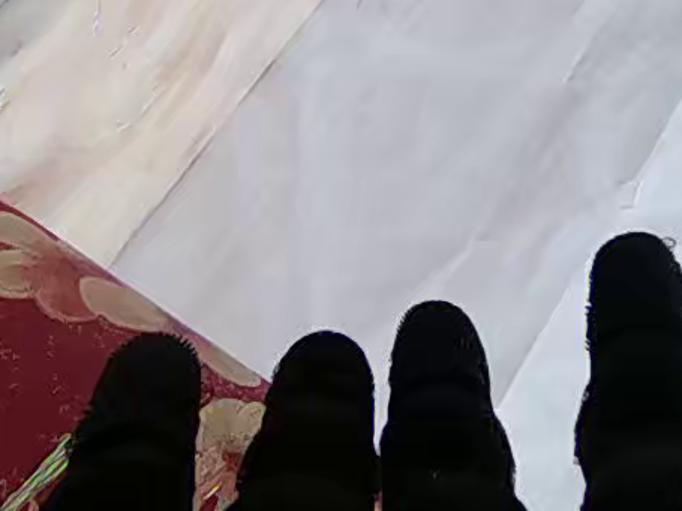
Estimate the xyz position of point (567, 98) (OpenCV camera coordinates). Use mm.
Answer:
(161, -111, 562)

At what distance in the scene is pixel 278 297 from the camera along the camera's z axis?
1.682 ft

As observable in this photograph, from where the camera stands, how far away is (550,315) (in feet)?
1.710

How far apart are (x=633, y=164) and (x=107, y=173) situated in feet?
1.178

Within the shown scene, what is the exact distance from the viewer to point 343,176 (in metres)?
0.536

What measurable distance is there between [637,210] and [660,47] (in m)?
0.134

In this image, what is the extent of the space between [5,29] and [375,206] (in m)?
0.348

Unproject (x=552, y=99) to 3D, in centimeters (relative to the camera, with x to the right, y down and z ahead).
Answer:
(14.9, -10.9, 56.0)

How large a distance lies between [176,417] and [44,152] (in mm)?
197

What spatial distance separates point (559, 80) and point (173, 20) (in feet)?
1.115

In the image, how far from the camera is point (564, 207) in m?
0.541

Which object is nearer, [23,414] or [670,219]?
[23,414]

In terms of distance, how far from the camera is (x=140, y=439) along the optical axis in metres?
0.108

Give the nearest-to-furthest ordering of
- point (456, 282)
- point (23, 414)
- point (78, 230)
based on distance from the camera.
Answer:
point (23, 414), point (78, 230), point (456, 282)

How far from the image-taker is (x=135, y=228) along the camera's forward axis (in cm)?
51.1

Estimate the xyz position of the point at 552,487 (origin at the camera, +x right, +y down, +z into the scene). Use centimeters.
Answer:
(12.5, 13.4, 49.8)

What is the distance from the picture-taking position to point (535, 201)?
540 mm

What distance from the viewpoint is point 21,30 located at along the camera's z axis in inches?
8.30

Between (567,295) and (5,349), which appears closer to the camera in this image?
(5,349)

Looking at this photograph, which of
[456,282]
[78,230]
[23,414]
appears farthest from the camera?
[456,282]

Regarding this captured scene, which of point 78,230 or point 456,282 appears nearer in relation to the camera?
point 78,230

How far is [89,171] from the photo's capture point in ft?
1.121

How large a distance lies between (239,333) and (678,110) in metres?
0.344
